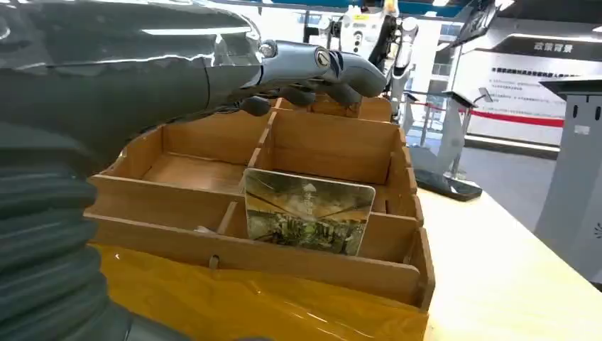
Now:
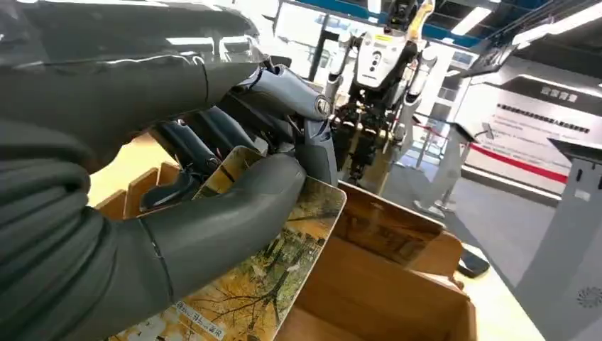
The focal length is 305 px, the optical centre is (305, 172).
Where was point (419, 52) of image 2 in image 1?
[399, 24]
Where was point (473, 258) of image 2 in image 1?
[466, 187]
